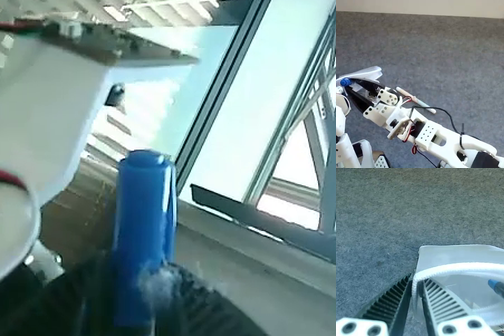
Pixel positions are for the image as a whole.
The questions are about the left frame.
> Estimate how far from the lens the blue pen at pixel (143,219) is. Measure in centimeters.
That's 11.5 centimeters.
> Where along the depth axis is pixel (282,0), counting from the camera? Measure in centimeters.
Approximately 83.7 centimeters.
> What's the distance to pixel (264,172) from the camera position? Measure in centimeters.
It's about 88.3 centimeters away.
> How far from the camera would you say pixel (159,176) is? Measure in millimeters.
Around 113 millimeters.
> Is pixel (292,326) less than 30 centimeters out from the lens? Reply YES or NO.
NO.
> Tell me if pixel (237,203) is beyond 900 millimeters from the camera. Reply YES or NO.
NO.
